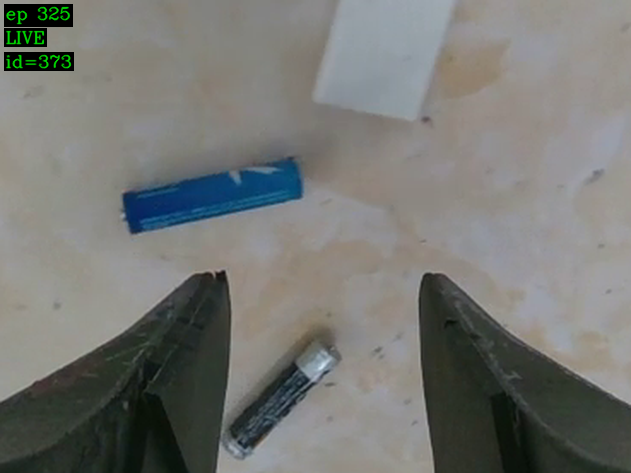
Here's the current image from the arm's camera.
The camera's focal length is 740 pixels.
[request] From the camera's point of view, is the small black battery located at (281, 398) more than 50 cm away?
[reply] No.
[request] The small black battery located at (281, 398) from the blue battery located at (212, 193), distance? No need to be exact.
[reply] Approx. 7 cm.
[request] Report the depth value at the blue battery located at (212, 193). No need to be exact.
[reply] Approx. 18 cm.
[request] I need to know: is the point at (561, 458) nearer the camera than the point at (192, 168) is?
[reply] Yes.
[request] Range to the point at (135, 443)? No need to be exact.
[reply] Approx. 8 cm.
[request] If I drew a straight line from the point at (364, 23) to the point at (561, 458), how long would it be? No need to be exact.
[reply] Approx. 13 cm.
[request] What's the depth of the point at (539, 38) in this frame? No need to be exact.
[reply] Approx. 19 cm.
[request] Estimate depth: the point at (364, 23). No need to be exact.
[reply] Approx. 17 cm.
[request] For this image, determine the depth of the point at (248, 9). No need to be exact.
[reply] Approx. 17 cm.
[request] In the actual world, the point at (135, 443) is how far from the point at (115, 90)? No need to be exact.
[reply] Approx. 10 cm.
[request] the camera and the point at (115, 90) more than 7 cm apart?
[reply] Yes.
